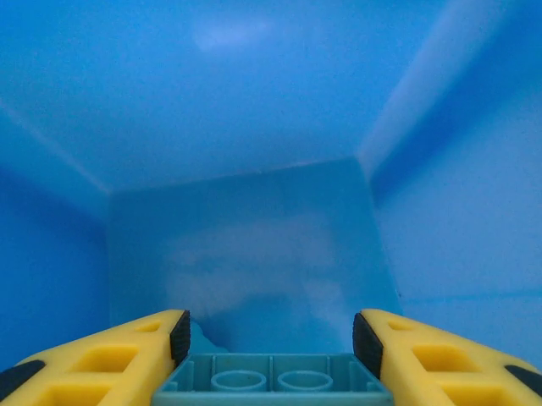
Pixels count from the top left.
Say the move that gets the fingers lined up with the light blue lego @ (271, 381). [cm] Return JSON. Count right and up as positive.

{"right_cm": 0.0, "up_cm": -0.4}

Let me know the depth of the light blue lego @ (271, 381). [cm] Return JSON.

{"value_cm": 8.2}

